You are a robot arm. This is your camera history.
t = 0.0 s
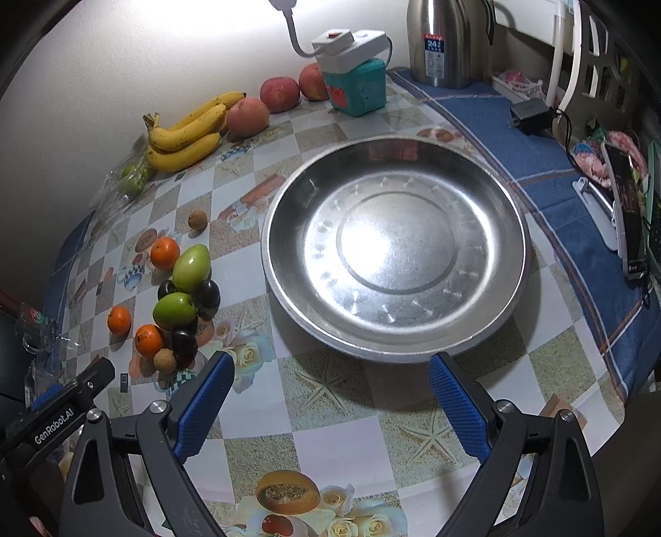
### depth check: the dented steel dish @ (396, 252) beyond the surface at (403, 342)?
Yes

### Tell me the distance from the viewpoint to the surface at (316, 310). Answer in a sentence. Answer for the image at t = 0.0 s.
The camera is 19.5 cm from the surface at (316, 310).

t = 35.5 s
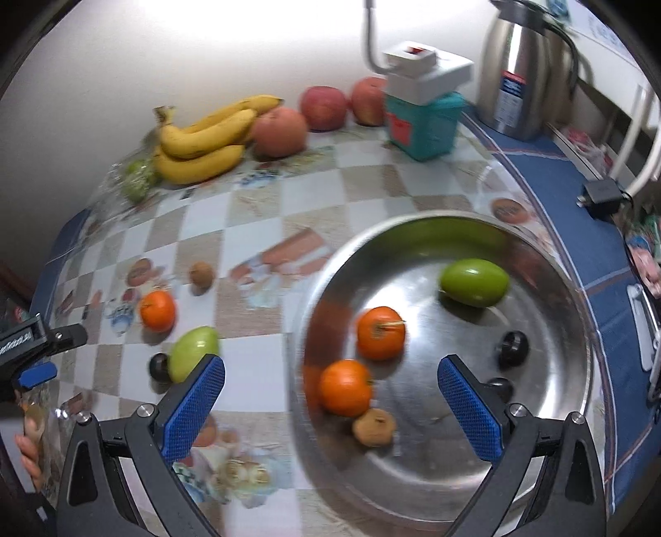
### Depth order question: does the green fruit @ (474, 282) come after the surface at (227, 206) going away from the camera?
No

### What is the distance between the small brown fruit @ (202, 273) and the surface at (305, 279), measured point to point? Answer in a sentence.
My estimate is 9.6 cm.

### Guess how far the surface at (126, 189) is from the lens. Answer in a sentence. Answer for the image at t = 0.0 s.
The depth is 35.8 cm.

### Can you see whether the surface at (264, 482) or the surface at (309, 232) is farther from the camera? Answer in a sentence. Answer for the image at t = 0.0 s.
I think the surface at (309, 232).

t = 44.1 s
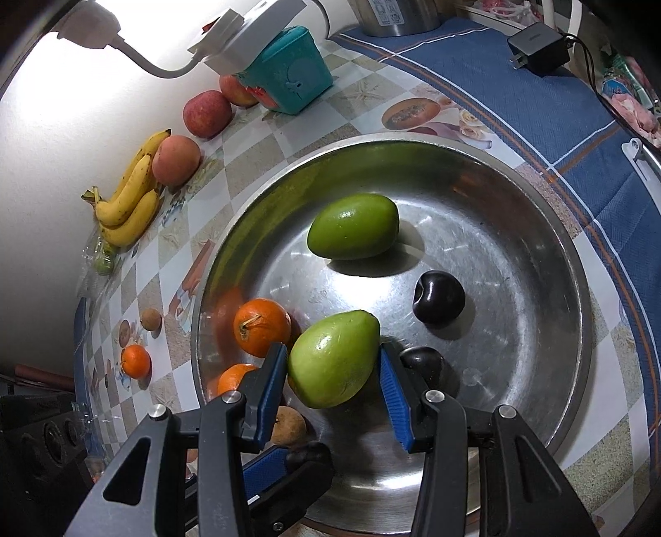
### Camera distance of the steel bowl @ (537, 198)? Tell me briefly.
Close to 8.7 cm.

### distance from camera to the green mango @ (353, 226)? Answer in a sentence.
I'd estimate 12.7 cm.

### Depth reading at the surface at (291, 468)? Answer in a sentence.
That's 10.2 cm.

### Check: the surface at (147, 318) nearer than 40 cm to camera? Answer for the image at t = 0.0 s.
Yes

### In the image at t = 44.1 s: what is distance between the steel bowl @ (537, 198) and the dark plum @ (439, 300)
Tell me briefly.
~7.4 cm

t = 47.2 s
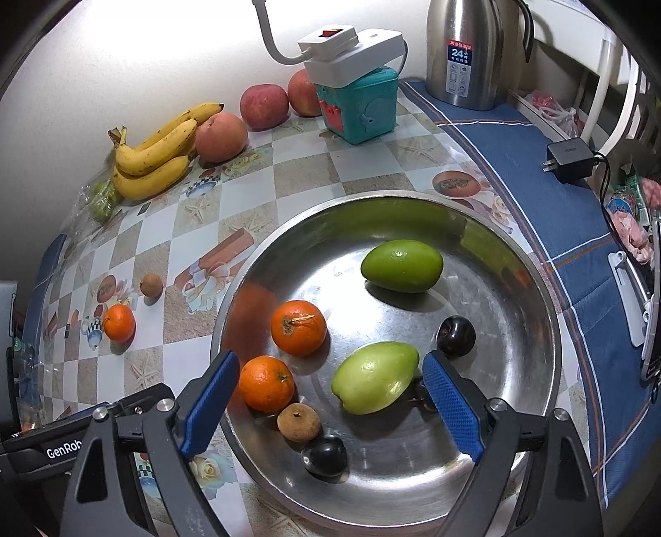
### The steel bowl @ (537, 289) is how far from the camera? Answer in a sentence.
The steel bowl @ (537, 289) sits about 13.1 cm away.

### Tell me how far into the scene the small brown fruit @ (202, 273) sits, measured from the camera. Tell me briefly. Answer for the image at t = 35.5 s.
Roughly 21.0 cm.

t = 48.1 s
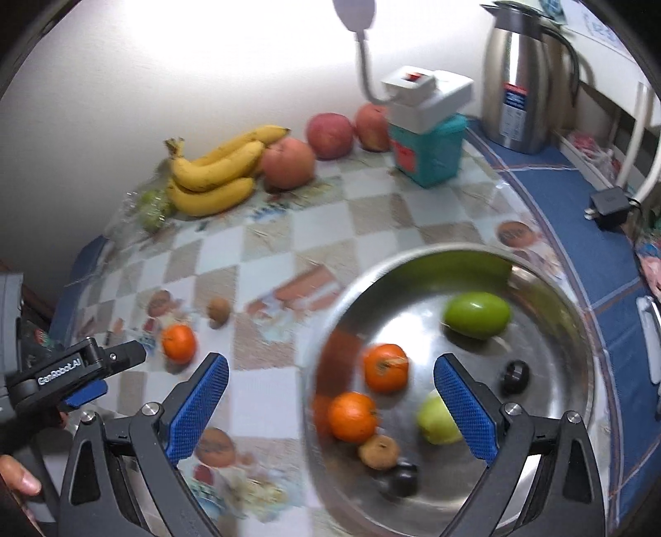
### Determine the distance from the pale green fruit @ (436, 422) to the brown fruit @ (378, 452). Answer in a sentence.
My estimate is 4.3 cm.

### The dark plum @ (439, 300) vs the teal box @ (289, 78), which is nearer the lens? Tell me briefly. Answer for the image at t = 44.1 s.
The dark plum, by the look of it.

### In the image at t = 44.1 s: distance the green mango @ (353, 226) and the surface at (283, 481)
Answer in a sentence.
I get 12.7 cm.

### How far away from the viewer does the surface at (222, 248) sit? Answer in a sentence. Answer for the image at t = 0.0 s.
The camera is 26.3 cm from the surface at (222, 248).

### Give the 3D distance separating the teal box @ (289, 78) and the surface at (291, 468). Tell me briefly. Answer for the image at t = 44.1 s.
Approximately 30.4 cm.

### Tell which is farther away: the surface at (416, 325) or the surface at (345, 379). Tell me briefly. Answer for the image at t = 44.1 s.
Farther: the surface at (416, 325)

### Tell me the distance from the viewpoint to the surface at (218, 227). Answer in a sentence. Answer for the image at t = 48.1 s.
Its depth is about 32.2 cm.

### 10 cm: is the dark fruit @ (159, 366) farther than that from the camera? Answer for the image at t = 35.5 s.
Yes

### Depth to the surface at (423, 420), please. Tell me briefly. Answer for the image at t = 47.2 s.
Close to 14.1 cm.

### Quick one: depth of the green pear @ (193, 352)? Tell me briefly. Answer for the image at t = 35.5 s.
Estimated at 16.4 cm.

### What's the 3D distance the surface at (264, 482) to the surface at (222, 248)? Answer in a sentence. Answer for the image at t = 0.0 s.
They're about 23.7 cm apart.

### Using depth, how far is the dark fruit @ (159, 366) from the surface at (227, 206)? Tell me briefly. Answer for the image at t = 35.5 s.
Approximately 19.1 cm.

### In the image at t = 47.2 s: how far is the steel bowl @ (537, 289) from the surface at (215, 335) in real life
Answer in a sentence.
The distance is about 22.3 cm.

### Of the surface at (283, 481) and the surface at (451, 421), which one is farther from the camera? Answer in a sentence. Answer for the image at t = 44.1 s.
The surface at (283, 481) is farther.

